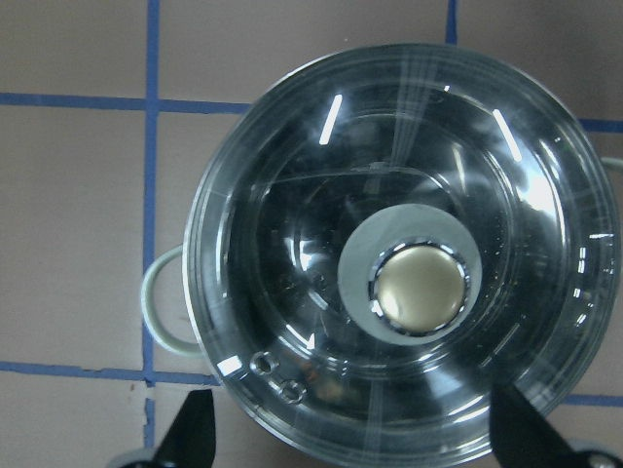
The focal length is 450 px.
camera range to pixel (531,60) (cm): 36.1
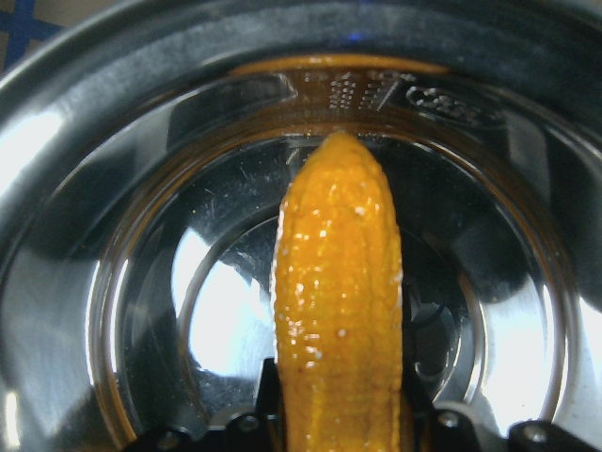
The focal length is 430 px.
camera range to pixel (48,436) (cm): 14.8
